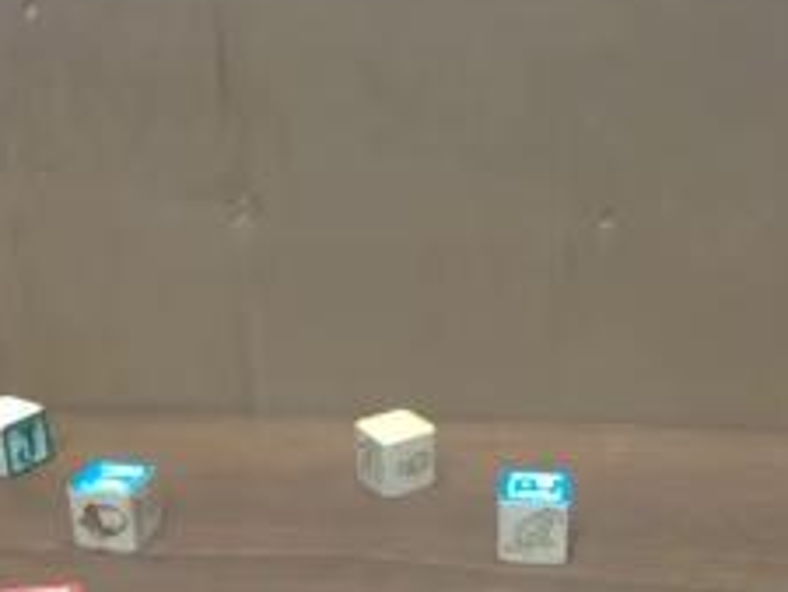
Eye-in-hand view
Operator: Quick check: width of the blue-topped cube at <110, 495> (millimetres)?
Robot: 38
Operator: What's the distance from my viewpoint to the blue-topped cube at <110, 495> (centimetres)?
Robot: 49.9
